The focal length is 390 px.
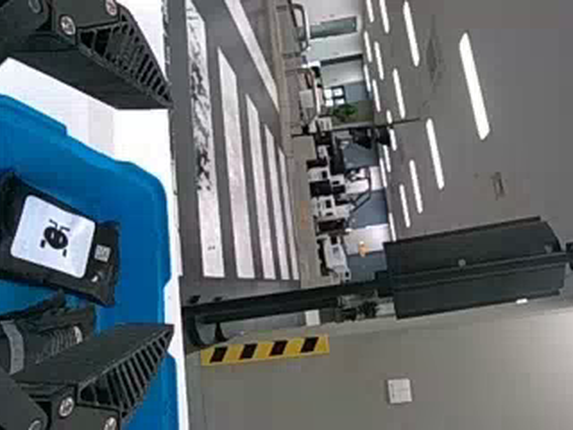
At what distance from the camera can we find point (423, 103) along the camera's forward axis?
6407 mm

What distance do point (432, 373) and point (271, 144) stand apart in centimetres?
434.7

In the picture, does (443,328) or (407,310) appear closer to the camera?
(407,310)

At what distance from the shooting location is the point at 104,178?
0.407 metres

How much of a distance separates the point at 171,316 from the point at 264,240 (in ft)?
12.878

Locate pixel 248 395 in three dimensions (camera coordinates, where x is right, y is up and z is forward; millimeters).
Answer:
(-227, -1083, 2356)

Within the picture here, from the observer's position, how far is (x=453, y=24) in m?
4.745

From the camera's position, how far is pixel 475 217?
5.078 meters

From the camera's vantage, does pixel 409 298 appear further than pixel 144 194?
Yes

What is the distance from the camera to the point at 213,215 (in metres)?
3.056

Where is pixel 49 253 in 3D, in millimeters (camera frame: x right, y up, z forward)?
(-204, -33, 349)

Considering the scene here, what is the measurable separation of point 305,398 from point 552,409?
1.368 m

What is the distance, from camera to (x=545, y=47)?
2.873 m

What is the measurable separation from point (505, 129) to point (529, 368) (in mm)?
2568

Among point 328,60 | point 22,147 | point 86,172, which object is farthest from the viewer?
point 328,60

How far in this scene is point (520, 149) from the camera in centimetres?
353.3

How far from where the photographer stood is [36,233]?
1.128ft
